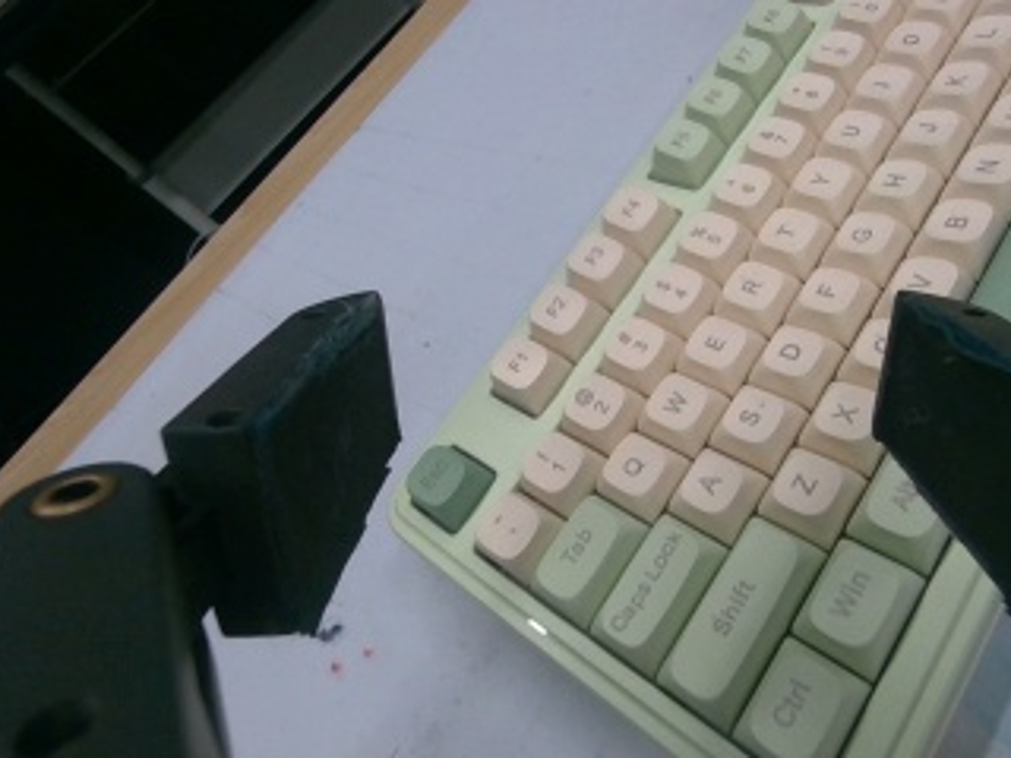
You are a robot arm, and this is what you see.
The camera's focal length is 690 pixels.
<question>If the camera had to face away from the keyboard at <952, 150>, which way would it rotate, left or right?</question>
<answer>left</answer>
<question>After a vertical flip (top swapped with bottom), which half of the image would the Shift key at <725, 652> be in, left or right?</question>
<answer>right</answer>
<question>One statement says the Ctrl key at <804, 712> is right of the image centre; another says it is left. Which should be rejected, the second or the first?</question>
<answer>the second</answer>
